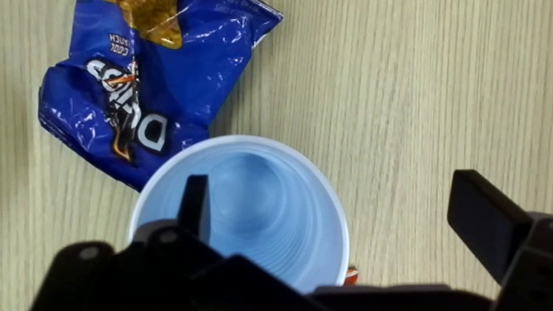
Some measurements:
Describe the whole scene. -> A pale blue cup with a whitish rim sits on a light wood-grain surface, seen from above. A crumpled blue Doritos bag lies beside it at the upper left. Black gripper parts reach in from the bottom and right, and a small bit of something red shows by the cup's lower right edge.
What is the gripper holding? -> Nothing clearly; its jaws look open.
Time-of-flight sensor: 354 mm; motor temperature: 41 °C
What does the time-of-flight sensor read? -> The time-of-flight sensor reads 354 mm.
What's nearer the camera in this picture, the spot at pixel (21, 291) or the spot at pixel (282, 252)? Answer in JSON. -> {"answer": "spot at pixel (282, 252)"}
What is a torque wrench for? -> It tightens bolts or nuts to a specific torque.
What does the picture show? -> It shows a black gripper over a pale blue cup, with a blue Doritos bag next to it on a wood-grain surface.
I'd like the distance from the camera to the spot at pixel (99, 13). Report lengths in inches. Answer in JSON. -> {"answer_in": 9.8}
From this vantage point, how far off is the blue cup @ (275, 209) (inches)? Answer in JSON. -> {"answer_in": 11.8}
